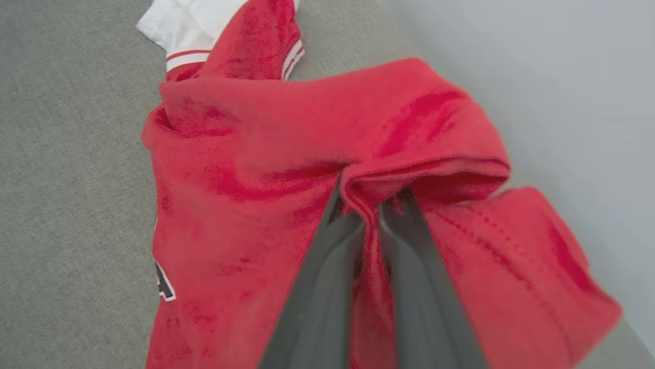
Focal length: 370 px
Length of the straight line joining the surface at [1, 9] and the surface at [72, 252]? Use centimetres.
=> Roughly 21 centimetres in a straight line.
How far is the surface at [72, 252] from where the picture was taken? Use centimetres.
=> About 27 centimetres.
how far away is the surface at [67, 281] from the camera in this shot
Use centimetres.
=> Approximately 26 centimetres.
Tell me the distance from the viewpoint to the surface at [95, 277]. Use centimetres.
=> It's about 26 centimetres away.
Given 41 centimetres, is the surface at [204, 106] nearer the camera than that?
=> Yes
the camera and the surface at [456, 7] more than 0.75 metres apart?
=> No
